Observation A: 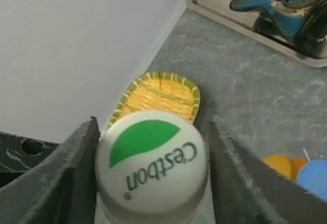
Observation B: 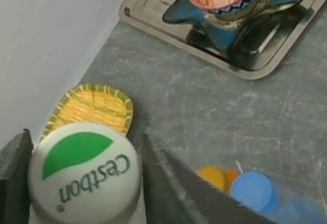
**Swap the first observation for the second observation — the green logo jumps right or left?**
left

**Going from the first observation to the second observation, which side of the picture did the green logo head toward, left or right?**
left

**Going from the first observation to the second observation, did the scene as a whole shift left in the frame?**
yes

